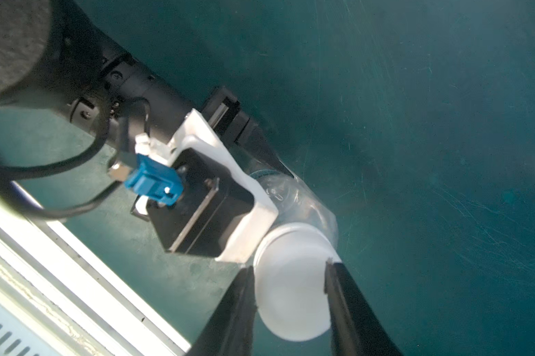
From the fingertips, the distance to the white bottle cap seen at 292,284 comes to 0.005 metres.
